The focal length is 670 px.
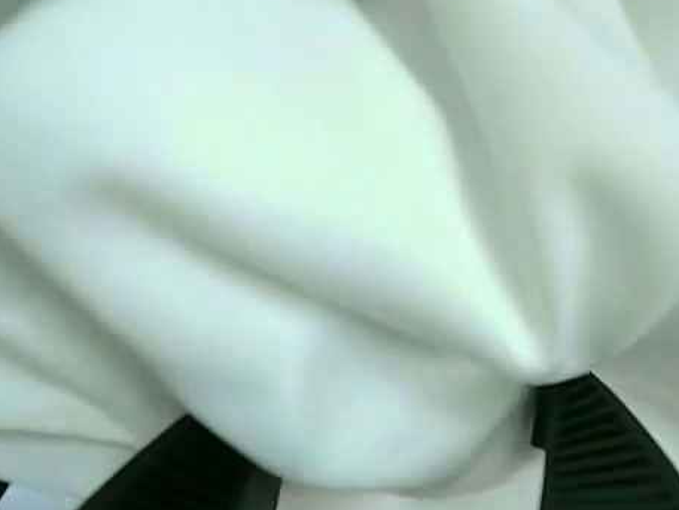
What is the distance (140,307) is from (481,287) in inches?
2.51

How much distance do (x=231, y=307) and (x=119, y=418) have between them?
1.25 inches

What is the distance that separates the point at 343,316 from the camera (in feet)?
0.420

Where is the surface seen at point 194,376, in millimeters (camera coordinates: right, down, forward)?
(-27, 22, 124)

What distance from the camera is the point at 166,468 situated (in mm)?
103

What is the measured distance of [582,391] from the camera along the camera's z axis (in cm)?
12.2

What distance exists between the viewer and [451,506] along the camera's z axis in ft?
0.465

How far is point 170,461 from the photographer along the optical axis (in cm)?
10.5

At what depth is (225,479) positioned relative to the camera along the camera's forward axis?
0.343 feet

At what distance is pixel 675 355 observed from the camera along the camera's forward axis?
137 millimetres

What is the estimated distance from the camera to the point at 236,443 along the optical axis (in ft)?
0.385

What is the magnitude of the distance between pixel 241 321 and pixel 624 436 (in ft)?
0.222

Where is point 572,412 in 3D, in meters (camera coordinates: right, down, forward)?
(0.040, 0.027, 0.116)

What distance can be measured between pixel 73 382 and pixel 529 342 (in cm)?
8.7

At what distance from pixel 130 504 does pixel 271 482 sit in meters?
0.027

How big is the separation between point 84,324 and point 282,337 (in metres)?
0.038

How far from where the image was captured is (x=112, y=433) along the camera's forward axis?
0.430 ft

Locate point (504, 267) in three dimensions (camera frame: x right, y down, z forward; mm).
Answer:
(32, 2, 132)
